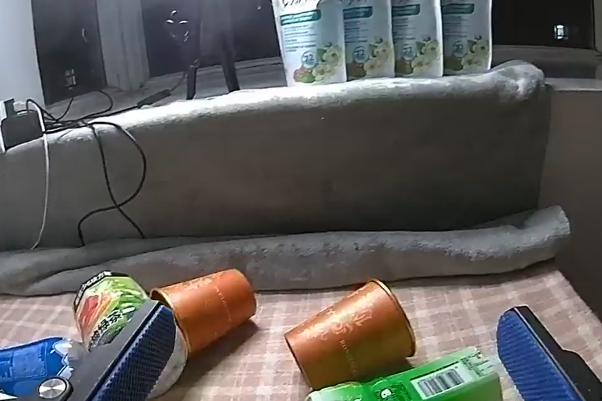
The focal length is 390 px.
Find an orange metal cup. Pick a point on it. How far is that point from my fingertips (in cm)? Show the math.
Where the fingertips would meet: pixel (336, 303), depth ≈ 12.9 cm
Orange metal cup: pixel (364, 332), depth ≈ 26.0 cm
Forward = object depth − fingertip depth = 26.0 − 12.9 = 13.1 cm
Right of the fingertips ≈ 2.1 cm
Down from the fingertips ≈ 5.8 cm
Total distance = √(forward² + right² + down²) = √(13.1² + 2.1² + 5.8²) = 14.5 cm
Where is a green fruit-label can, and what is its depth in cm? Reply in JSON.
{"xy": [107, 300], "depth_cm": 26.8}
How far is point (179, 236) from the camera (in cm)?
42.6
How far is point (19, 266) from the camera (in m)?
0.393
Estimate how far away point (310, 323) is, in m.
0.273
